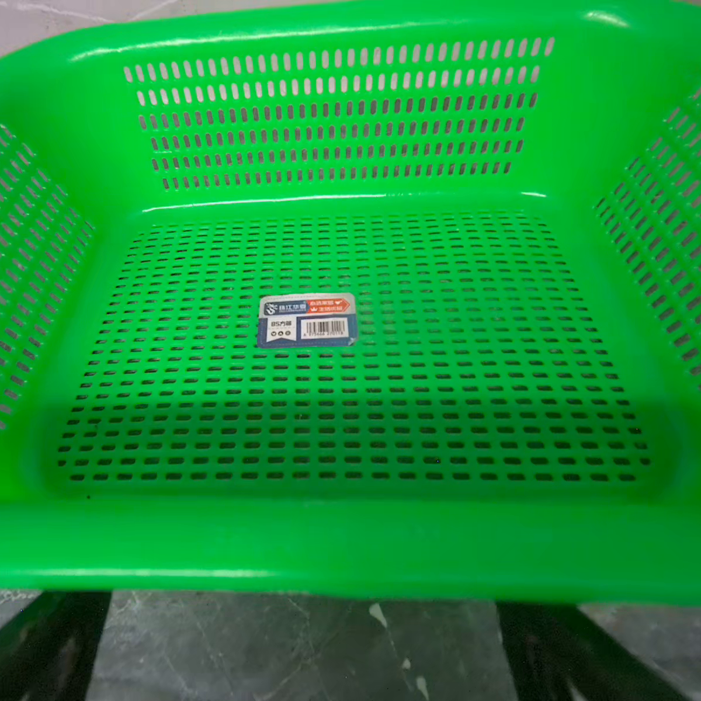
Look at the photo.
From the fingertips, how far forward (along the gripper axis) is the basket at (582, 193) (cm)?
17.7 cm in the pointing direction.
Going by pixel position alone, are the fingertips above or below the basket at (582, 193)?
The fingertips appear below the basket at (582, 193) in the photo.
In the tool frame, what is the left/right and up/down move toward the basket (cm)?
Go 15.6 cm right and 6.3 cm up.
